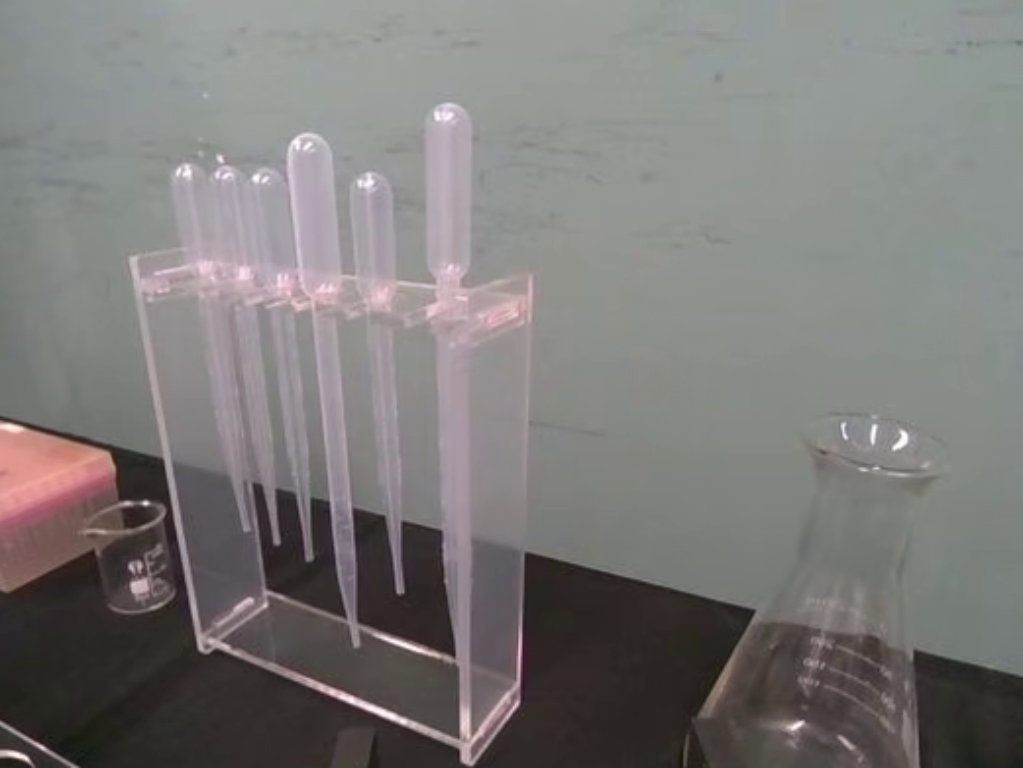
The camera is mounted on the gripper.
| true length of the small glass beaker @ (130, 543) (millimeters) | 61 |
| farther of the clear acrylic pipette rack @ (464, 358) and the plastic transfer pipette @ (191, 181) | plastic transfer pipette |
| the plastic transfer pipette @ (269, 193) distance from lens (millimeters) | 267 |
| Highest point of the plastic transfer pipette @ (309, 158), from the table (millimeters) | 228 |
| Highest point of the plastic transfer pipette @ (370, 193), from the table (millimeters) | 217 |
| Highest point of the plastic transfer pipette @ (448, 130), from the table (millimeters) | 237 |
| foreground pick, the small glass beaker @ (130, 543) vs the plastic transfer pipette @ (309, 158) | plastic transfer pipette |
